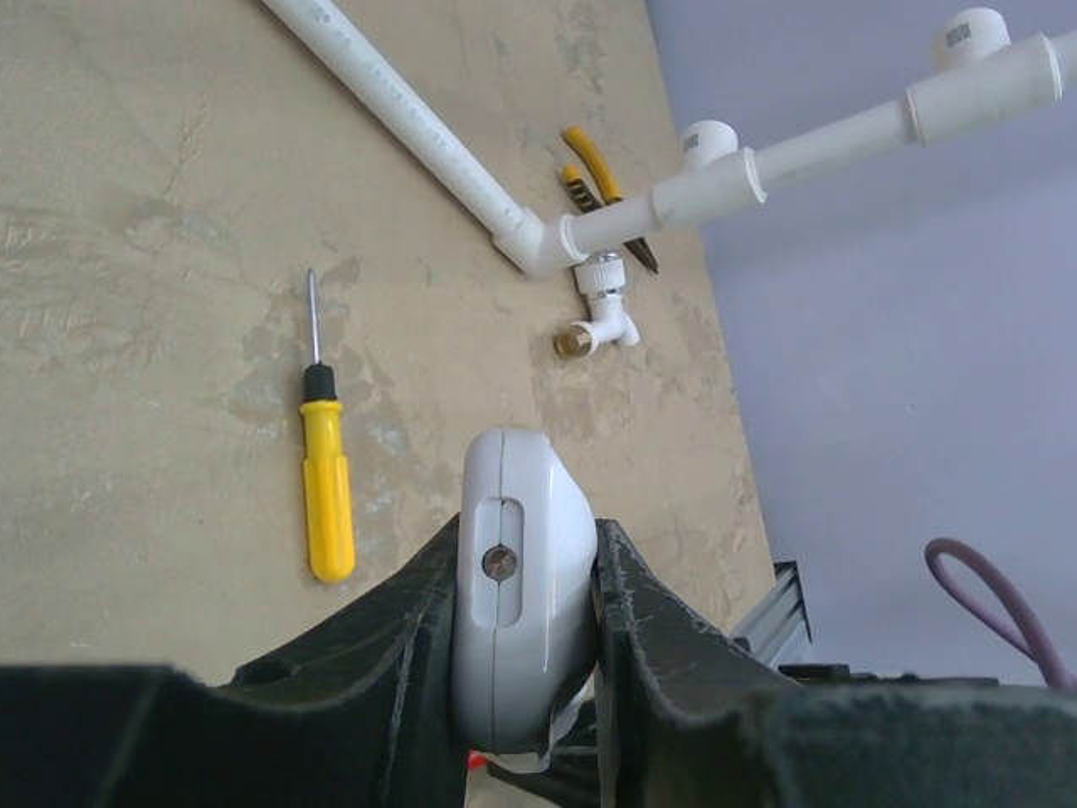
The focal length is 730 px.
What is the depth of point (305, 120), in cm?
37.5
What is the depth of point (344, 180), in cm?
38.9
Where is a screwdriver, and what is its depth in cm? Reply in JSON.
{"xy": [327, 463], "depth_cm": 32.6}
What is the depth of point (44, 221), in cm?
26.2
